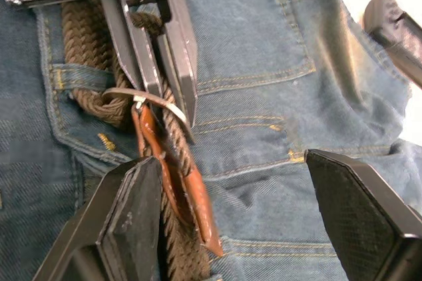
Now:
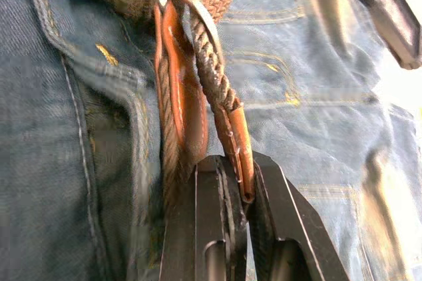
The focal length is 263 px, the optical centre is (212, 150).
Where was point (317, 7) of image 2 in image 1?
[328, 61]
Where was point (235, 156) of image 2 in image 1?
moved
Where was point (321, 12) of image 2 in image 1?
[333, 65]
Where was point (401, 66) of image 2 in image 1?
out of view
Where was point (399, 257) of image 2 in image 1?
out of view
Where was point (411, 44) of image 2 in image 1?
out of view
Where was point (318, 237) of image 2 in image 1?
on the gripper
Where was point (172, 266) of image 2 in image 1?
on the gripper
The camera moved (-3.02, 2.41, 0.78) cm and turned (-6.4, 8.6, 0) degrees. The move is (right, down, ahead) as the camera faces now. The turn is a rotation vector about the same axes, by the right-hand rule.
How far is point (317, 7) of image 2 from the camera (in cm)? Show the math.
Match in image 1: (328, 61)
Lens distortion: small
Corrected for the turn = (328, 61) rotated by (6.4, -8.6, 0) degrees = (287, 33)
Parallax in x = 287 - 317 = -30 px
Pixels from centre = 287 - 212 = 75 px
Depth = (focal length × move right - pixels from centre × move ahead) / parallax = (263 × (-3.02) - 75 × 0.78) / (-30) = (-794.26 - 58.5) / (-30) = -852.76 / (-30) = 28.4 cm
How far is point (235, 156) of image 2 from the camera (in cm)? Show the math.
Match in image 1: it moved, so can't triangulate
Estimated depth ≈ 7.7 cm
